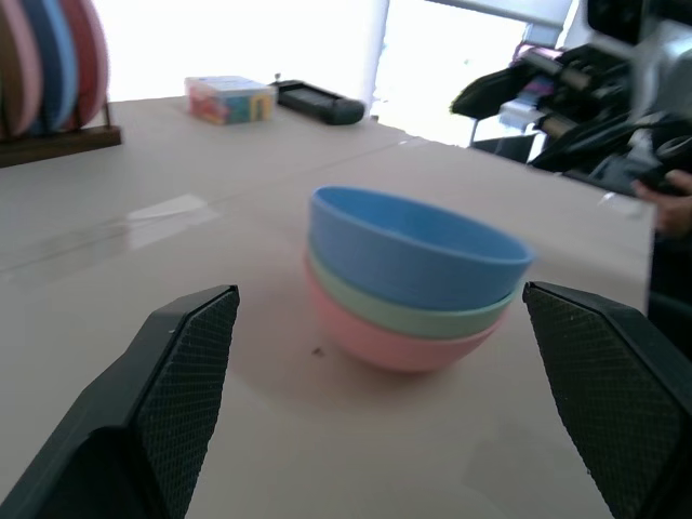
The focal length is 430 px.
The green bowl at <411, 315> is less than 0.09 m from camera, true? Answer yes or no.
no
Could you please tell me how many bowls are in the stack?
Three bowls
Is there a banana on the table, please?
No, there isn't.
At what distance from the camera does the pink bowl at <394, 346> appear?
around 0.226 m
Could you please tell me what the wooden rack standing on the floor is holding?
The rack is actually on the table, and it is holding colourful plates.
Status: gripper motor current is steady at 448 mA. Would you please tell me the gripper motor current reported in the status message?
448 mA
